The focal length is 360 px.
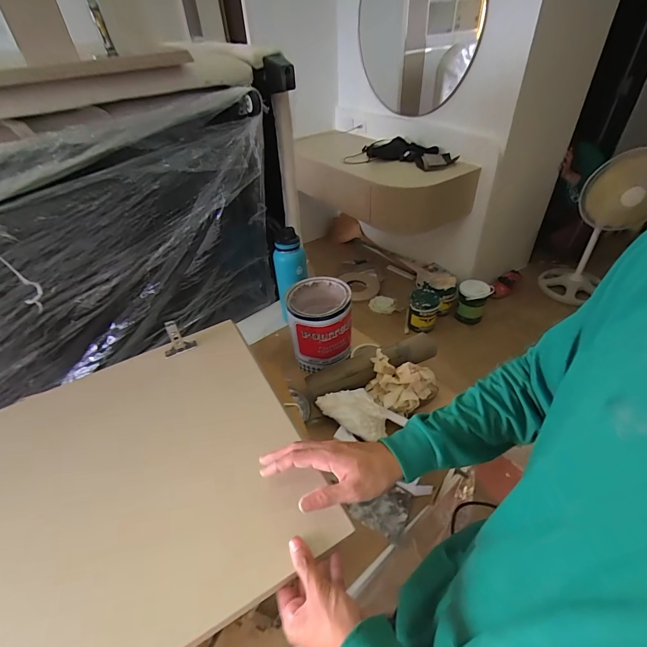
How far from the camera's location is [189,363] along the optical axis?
27.55 inches

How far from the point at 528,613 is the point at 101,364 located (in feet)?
3.122

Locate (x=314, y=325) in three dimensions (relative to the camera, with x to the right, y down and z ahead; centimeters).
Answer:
(-2.1, 0.6, 83.9)

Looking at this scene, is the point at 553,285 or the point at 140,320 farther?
the point at 553,285

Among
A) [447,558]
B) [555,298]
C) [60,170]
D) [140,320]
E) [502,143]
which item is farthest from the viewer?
[555,298]

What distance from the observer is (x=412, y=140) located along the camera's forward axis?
97.92 inches

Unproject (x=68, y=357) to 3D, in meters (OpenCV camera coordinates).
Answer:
(-0.629, 0.085, 0.879)

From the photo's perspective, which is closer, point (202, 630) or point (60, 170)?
point (202, 630)

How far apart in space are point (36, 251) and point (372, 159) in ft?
6.473

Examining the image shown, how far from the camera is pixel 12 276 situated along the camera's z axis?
0.672 metres

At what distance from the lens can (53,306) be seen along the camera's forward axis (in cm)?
76.1

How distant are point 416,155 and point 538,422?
6.915ft

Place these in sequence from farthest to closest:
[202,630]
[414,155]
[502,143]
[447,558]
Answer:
[414,155] → [502,143] → [447,558] → [202,630]

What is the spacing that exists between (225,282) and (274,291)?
20.7 centimetres

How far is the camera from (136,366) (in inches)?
26.90

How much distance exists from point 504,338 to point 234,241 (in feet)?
6.397

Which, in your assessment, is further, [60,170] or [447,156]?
[447,156]

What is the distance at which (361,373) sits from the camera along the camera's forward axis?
0.827 meters

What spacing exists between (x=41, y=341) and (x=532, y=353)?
0.949 meters

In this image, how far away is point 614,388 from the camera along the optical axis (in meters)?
0.256

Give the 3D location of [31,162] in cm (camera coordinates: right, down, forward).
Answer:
(-50.0, -27.6, 61.1)

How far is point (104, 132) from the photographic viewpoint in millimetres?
694

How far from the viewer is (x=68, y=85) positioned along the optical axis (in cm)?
59.2
